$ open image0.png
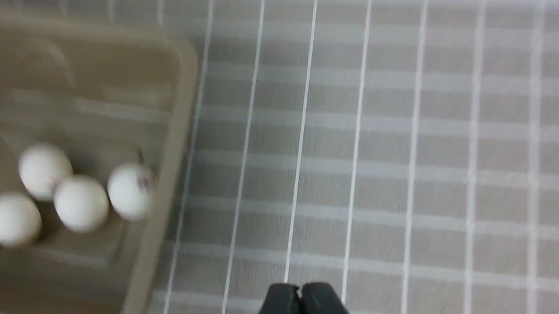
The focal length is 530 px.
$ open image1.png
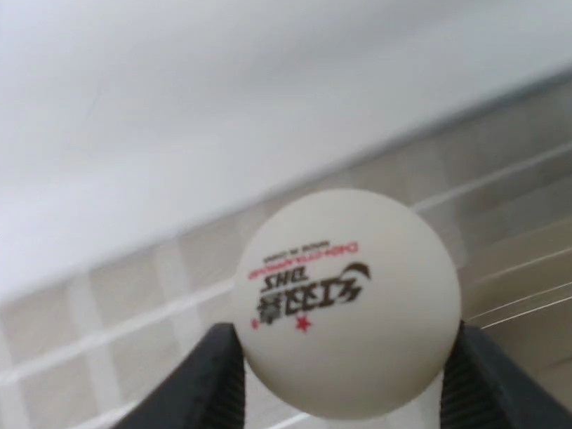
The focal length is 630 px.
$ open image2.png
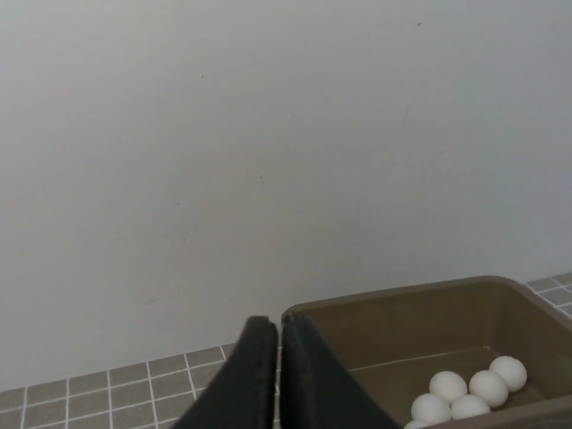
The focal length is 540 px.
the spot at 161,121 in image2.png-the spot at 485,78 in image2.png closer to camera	spot at 161,121 in image2.png
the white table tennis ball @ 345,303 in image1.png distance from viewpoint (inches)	3.8
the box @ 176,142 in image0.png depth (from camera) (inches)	15.2
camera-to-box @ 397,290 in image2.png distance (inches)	25.6
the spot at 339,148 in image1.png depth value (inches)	12.6
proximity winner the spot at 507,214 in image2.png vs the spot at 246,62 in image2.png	spot at 246,62 in image2.png
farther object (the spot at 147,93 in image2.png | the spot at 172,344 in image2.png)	spot at 172,344 in image2.png
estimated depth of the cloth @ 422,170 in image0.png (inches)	18.1
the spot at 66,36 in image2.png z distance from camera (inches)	20.2
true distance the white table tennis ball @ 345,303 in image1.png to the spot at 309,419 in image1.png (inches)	9.4
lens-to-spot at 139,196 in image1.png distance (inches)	12.4
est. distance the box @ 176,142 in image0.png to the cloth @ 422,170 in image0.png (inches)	8.4
